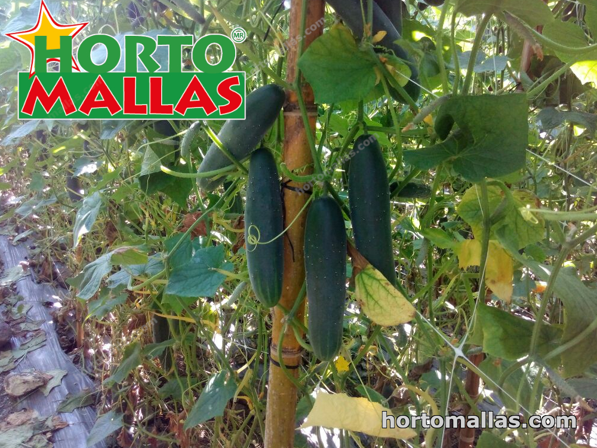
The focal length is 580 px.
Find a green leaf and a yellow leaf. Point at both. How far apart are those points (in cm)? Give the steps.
Green leaf: pixel (478, 136), depth ~ 72.6 cm
Yellow leaf: pixel (352, 416), depth ~ 76.2 cm
Gap across the image ~ 39.4 cm
Depth gap = 76.2 - 72.6 = 3.6 cm
Total distance = sqrt(gap across the image**2 + depth gap**2) = sqrt(39.4**2 + 3.6**2) = 39.6 cm
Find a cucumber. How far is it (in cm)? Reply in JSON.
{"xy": [325, 276], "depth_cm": 77.1}
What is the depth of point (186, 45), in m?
1.039
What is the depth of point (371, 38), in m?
0.763
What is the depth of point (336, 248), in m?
0.779
